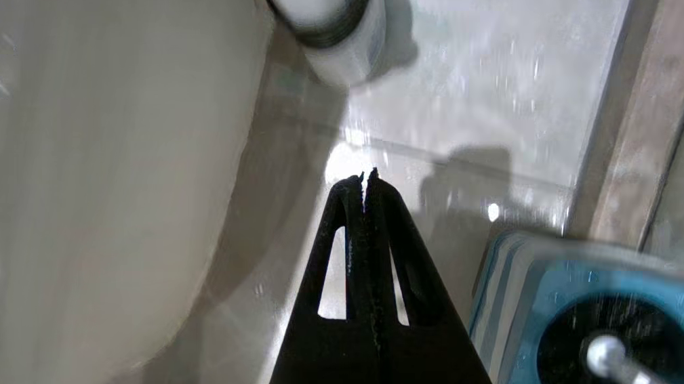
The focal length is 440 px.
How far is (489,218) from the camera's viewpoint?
403mm

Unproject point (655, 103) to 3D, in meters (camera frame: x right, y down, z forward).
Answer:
(0.230, -0.065, 0.334)

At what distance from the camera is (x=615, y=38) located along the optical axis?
384 millimetres

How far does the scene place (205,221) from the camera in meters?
0.40

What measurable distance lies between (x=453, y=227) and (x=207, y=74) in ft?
0.83

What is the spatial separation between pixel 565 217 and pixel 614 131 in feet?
0.28

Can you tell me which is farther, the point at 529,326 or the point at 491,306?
the point at 491,306

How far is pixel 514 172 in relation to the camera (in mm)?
398

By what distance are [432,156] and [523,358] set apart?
21.4cm

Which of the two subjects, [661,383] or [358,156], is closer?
[661,383]

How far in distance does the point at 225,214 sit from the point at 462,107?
0.817 feet

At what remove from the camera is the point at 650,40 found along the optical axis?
1.104 ft

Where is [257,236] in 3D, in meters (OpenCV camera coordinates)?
(-0.086, 0.044, 0.425)

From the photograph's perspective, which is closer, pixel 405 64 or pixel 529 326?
pixel 529 326

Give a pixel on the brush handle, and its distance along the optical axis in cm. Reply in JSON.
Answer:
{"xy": [629, 374], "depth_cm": 21.6}

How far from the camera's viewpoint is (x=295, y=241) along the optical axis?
0.42m

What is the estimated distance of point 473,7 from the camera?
41.2 cm

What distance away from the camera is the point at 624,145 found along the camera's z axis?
0.34 m
